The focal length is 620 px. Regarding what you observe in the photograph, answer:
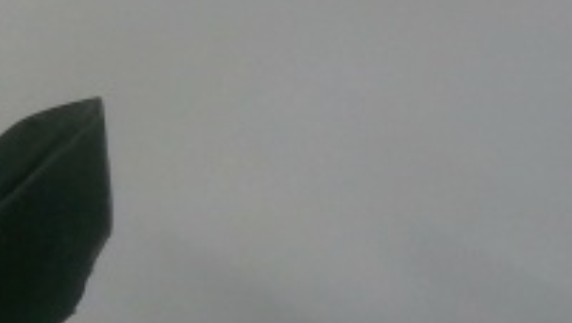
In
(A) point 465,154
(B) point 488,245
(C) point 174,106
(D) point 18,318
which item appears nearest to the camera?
(D) point 18,318

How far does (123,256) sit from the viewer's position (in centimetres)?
20.9

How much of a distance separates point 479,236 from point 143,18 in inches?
7.69

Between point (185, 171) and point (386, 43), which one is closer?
point (185, 171)

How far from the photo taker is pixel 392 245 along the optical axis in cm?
20.3

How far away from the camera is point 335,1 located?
30.3 cm

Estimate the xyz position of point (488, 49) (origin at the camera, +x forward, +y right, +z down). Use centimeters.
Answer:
(26.7, 9.0, -5.0)

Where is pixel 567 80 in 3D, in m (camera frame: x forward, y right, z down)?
(0.249, 0.117, -0.034)

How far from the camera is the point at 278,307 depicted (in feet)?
0.628

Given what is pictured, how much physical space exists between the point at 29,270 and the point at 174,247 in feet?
0.458

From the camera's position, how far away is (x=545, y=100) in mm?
242

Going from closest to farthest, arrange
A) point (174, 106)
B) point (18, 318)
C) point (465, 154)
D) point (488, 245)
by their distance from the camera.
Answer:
point (18, 318)
point (488, 245)
point (465, 154)
point (174, 106)

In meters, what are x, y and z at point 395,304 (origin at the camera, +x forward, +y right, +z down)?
(0.189, 0.033, 0.042)

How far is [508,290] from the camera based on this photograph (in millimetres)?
188

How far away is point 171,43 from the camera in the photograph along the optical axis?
290 mm

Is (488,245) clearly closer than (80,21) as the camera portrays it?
Yes

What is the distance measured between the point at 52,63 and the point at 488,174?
19.8cm

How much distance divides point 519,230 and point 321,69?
0.359 feet

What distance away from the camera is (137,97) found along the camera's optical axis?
0.264m

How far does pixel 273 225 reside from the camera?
213mm

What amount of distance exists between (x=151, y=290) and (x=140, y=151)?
6.3 cm

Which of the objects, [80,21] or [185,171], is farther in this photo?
[80,21]

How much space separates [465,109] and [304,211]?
80mm
